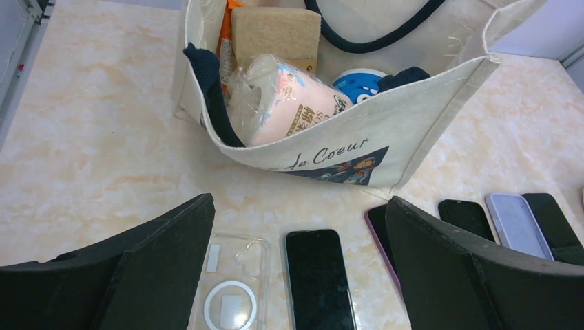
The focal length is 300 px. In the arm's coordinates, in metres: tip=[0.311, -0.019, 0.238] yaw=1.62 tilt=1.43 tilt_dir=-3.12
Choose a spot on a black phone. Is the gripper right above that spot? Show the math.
Black phone: pixel (317, 274)
Going straight down, the gripper lands at: (252, 284)
Offset right in the image ~ 0.074 m
Offset up in the image ~ 0.014 m
Image right, in the arm's axes = (cos(yaw), sin(yaw)) = (cos(1.62), sin(1.62)) = (-0.049, 0.999)
Image up, in the arm's axes = (-sin(yaw), cos(yaw)) = (-0.999, -0.049)
Move = offset right * image right + offset up * image up = 0.074 * (-0.049, 0.999) + 0.014 * (-0.999, -0.049) = (-0.018, 0.073) m
Target = tip + move = (0.311, -0.019) + (-0.018, 0.073) = (0.293, 0.054) m
Length of the move = sqrt((-0.018)**2 + 0.073**2) = 0.075 m
Lined up (within 0.02 m)? 0.075 >= 0.02, so no
